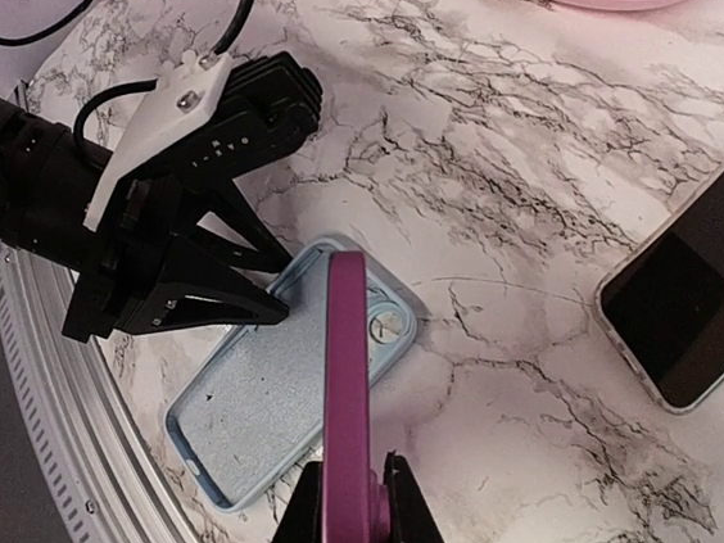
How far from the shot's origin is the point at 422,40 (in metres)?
0.26

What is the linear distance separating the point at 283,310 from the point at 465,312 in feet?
0.29

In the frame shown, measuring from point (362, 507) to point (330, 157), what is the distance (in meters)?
0.22

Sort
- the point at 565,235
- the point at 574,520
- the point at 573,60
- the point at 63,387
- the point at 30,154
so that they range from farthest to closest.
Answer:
1. the point at 63,387
2. the point at 573,60
3. the point at 565,235
4. the point at 574,520
5. the point at 30,154

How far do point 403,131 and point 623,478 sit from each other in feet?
0.70

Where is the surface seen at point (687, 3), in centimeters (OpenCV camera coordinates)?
(22.0, -17.6, 20.2)

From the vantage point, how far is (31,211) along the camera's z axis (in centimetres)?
14.1

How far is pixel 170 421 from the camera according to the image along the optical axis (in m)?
0.24

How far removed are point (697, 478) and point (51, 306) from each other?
1.495ft

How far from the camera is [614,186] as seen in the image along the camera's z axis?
0.20m

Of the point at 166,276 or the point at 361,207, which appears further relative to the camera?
the point at 361,207

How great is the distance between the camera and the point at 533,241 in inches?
8.05

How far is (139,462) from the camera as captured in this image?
247 mm

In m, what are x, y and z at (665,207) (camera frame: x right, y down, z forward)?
(0.152, -0.031, 0.185)

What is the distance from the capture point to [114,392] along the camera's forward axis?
26.7 cm

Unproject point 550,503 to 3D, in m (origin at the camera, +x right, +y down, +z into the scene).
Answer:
(0.085, 0.105, 0.170)

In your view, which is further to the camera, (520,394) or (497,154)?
(497,154)

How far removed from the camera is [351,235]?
237 millimetres

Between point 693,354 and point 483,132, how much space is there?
0.16m

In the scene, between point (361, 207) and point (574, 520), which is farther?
point (361, 207)

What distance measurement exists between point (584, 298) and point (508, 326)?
0.127ft

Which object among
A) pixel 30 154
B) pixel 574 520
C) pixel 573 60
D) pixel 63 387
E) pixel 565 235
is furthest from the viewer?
pixel 63 387

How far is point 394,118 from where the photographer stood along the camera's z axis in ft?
0.81
